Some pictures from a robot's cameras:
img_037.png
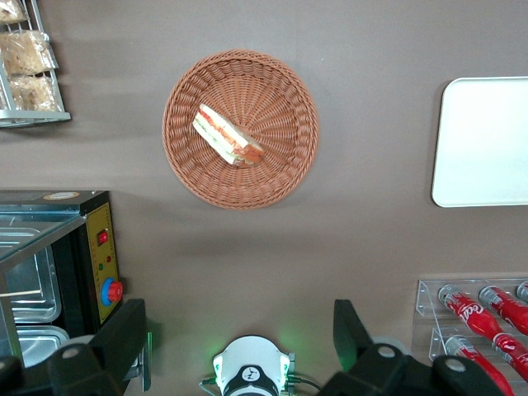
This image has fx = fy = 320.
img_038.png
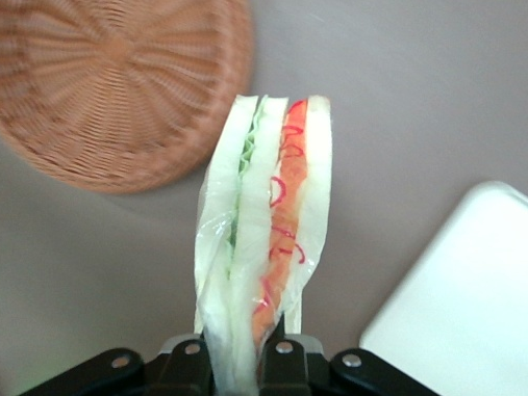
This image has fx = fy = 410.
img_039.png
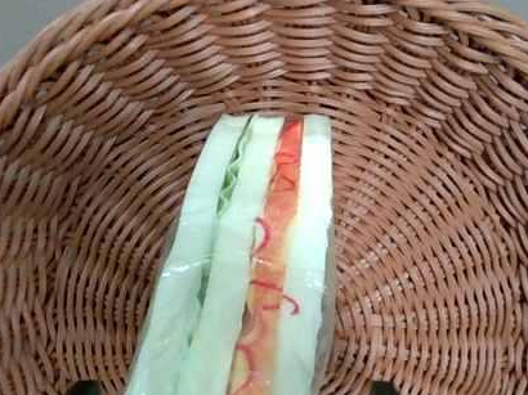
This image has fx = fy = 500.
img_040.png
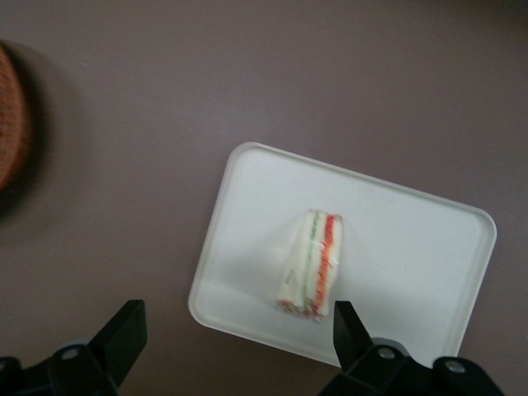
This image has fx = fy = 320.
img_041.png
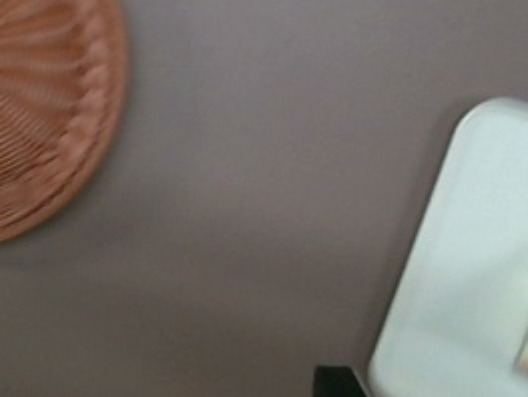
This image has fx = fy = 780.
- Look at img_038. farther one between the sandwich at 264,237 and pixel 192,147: pixel 192,147
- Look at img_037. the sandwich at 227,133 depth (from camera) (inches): 21.8
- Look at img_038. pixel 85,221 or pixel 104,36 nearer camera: pixel 104,36
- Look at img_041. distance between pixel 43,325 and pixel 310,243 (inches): 9.3
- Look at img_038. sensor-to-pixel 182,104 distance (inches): 17.1
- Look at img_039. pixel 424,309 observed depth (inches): 8.7
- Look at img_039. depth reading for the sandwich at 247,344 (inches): 5.4
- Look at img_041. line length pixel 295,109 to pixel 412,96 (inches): 3.7
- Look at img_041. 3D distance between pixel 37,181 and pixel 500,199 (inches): 14.7
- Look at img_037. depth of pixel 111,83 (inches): 24.6
